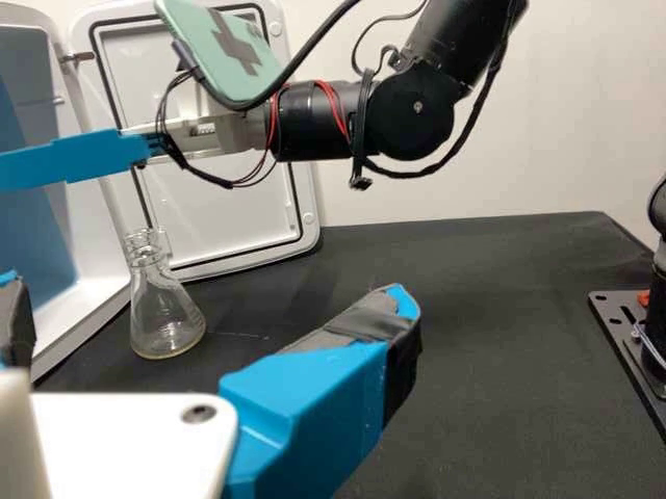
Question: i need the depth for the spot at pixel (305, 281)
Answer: Close to 63.3 centimetres.

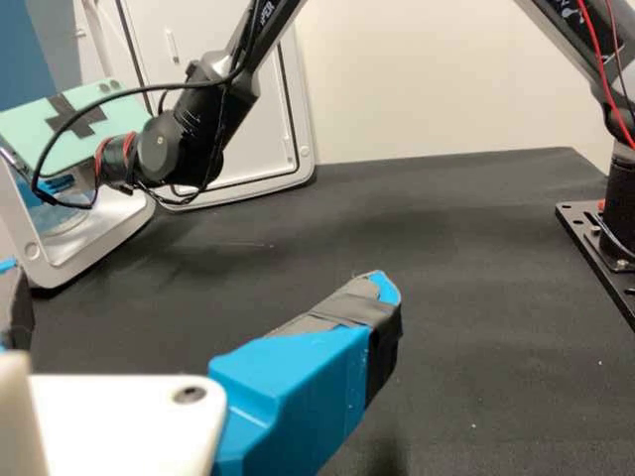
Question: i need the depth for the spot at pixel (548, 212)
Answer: Close to 53.0 centimetres.

